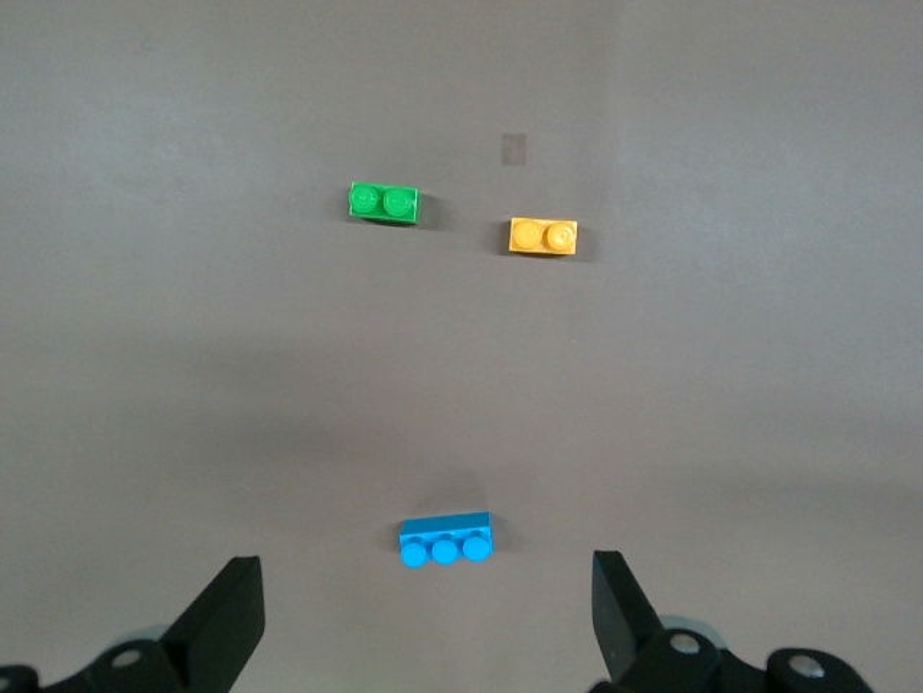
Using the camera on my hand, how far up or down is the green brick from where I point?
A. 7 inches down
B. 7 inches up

B.

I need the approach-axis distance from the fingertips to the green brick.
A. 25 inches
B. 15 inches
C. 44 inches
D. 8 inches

B.

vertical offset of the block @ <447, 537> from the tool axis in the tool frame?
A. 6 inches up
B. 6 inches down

B.

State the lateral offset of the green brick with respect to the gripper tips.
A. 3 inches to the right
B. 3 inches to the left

B.

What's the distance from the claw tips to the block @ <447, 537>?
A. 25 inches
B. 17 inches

B.

